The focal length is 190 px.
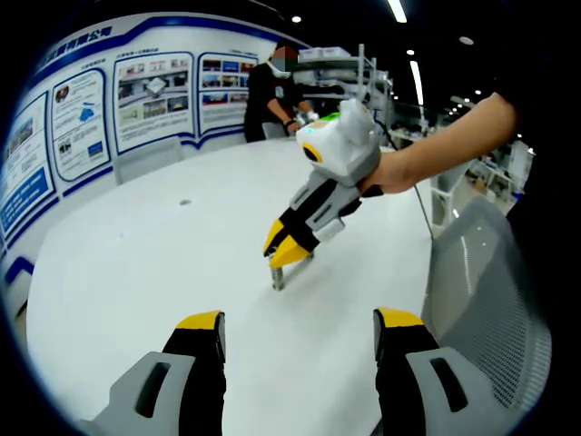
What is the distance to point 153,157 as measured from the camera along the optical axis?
0.796 meters

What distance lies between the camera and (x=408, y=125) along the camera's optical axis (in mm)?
3855

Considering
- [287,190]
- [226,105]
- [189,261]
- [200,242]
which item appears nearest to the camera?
[189,261]

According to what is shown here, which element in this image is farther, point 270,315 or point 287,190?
point 287,190

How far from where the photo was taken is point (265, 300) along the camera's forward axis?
9.89 inches

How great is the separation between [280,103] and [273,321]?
1.560m

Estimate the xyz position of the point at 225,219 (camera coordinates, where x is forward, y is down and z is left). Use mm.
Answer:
(420, -8, 160)

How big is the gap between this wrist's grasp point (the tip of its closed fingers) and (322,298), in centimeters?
15.3

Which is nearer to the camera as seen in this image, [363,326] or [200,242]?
[363,326]

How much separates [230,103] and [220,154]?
5.490ft

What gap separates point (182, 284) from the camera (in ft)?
0.840

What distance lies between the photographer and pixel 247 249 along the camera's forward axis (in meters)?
0.339

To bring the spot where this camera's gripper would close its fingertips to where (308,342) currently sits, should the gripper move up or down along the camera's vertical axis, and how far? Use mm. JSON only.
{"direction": "down", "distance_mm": 86}

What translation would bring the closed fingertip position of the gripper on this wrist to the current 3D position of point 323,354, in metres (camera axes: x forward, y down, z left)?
(0.069, 0.095, -0.029)

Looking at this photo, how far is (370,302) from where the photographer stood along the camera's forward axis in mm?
247

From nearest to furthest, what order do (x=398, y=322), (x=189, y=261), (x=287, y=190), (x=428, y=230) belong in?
(x=398, y=322), (x=189, y=261), (x=428, y=230), (x=287, y=190)

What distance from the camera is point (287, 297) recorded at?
25.6 cm

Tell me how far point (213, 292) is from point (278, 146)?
3.570ft

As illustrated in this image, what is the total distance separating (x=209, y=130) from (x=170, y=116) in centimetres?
57.4

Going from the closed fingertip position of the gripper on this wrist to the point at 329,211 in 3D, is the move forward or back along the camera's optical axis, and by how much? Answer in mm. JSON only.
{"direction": "forward", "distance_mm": 86}

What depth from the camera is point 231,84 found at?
6.349 ft

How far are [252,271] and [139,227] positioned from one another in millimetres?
348

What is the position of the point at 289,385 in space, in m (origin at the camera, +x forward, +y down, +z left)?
(0.152, 0.174, 0.007)

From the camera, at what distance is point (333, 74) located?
2.639 metres

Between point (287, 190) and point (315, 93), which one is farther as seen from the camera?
point (315, 93)

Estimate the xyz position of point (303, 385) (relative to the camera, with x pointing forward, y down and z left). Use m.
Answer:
(0.152, 0.175, -0.009)

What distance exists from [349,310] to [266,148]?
1079mm
